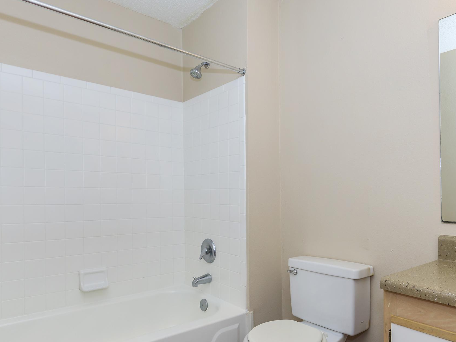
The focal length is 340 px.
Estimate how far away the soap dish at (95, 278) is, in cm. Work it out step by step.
Edges: (79, 280), (107, 280)
True size ≈ 18.5 cm
Size in pixels = 107 - 79 = 28 px
Distance = focal length × true size / size in pixels = 340 × 18.5 / 28 = 224.6 cm
